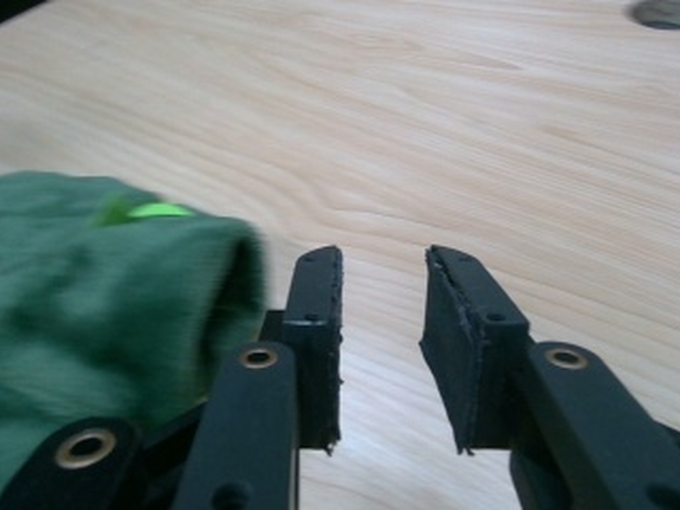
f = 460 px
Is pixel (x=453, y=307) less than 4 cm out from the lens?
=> no
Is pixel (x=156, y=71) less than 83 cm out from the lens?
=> yes
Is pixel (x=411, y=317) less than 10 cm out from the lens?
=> no
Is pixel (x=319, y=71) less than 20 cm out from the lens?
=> no
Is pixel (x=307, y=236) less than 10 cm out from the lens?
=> no
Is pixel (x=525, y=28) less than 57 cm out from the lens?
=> yes
